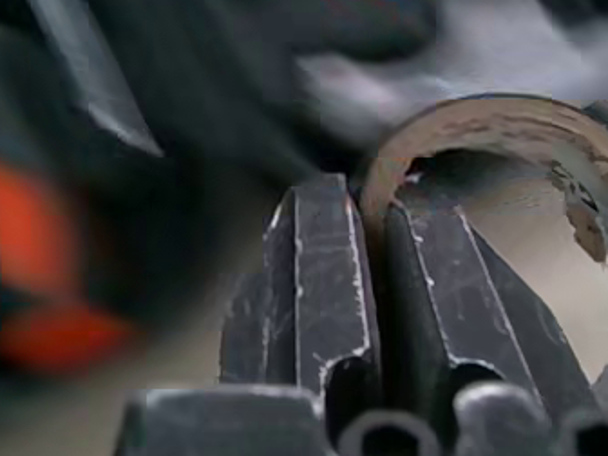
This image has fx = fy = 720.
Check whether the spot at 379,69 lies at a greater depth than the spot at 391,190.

yes

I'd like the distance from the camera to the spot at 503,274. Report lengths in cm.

around 8.0 cm

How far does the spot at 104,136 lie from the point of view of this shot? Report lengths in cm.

around 16.9 cm

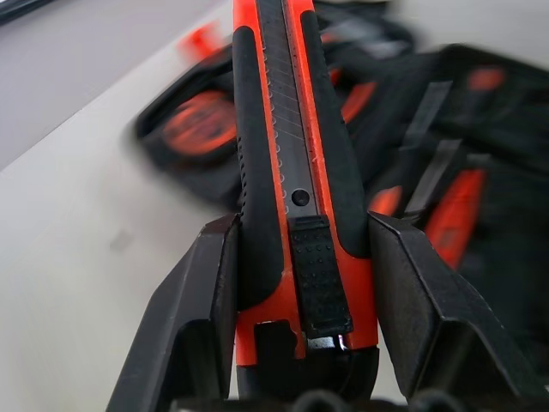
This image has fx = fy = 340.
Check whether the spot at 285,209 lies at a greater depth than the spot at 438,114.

no

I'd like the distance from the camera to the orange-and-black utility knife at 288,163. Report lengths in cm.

around 10.2 cm

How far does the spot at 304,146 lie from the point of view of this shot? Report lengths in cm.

around 10.5 cm

